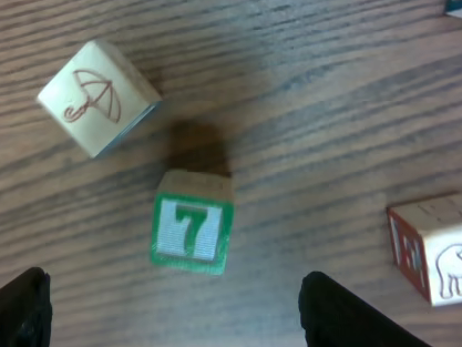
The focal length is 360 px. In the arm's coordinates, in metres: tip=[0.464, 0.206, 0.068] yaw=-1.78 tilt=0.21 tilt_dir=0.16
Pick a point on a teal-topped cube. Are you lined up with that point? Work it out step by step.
Teal-topped cube: at (193, 218)
Going straight down, the gripper lands at: (192, 227)
Gap right in the picture ~ 0.000 m
Gap up in the picture ~ 0.003 m
Picture right, in the arm's axes = (cos(yaw), sin(yaw)) = (cos(-1.78), sin(-1.78)) = (-0.208, -0.978)
Picture up, in the arm's axes = (-sin(yaw), cos(yaw)) = (0.978, -0.208)
Move = gap right * picture right + gap up * picture up = 0.000 * (-0.208, -0.978) + 0.003 * (0.978, -0.208) = (0.003, -0.001) m
New position = tip + move = (0.464, 0.206) + (0.003, -0.001) = (0.467, 0.205) m
Length of the move = sqrt(0.003**2 + (-0.001)**2) = 0.003 m
Lined up (within 0.02 m)? 0.003 < 0.02, so yes
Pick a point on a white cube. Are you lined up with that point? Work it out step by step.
White cube: at (454, 240)
Going straight down, the gripper lands at: (192, 227)
Gap right in the picture ~ 0.092 m
Gap up in the picture ~ -0.001 m
Picture right, in the arm's axes = (cos(yaw), sin(yaw)) = (cos(-1.78), sin(-1.78)) = (-0.208, -0.978)
Picture up, in the arm's axes = (-sin(yaw), cos(yaw)) = (0.978, -0.208)
Move = gap right * picture right + gap up * picture up = 0.092 * (-0.208, -0.978) + (-0.001) * (0.978, -0.208) = (-0.020, -0.090) m
New position = tip + move = (0.464, 0.206) + (-0.020, -0.090) = (0.444, 0.116) m
Length of the move = sqrt((-0.020)**2 + (-0.090)**2) = 0.092 m
Lined up (within 0.02 m)? 0.092 >= 0.02, so no
